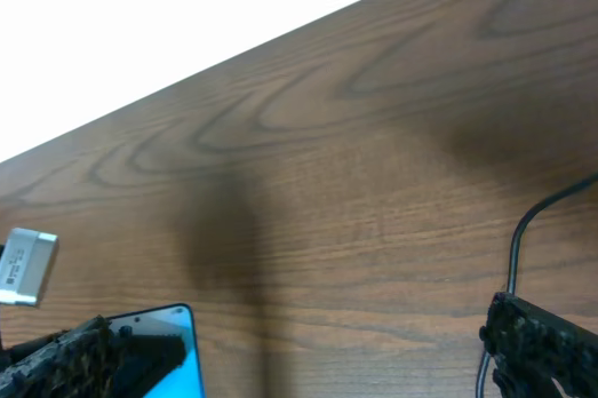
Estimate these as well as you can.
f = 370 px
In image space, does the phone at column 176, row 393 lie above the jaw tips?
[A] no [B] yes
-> A
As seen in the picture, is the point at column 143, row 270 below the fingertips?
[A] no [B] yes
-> A
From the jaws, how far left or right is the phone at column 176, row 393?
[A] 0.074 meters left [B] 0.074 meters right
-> A
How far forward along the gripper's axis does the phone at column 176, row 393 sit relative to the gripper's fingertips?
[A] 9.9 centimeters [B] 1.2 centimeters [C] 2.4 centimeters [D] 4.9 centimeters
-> A
